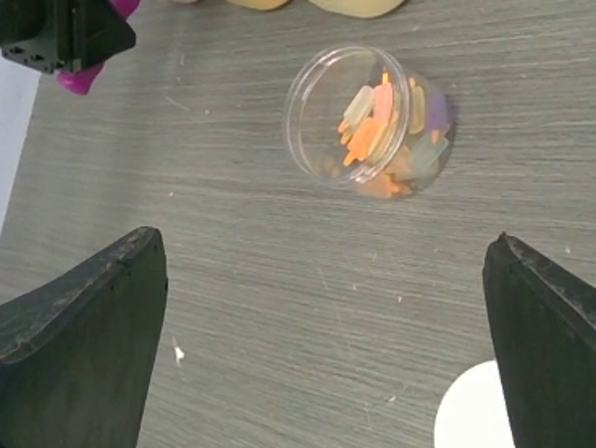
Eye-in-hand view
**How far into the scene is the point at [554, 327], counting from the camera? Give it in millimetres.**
The depth is 102 mm.

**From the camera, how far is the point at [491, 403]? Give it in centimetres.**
35.5 cm or so.

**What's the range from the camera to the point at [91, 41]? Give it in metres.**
Roughly 0.508 m from the viewpoint.

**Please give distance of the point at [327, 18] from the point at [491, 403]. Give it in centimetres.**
I'd say 28.5 cm.

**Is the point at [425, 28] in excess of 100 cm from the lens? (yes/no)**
no

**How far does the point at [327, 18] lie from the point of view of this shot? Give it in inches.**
About 19.4 in.

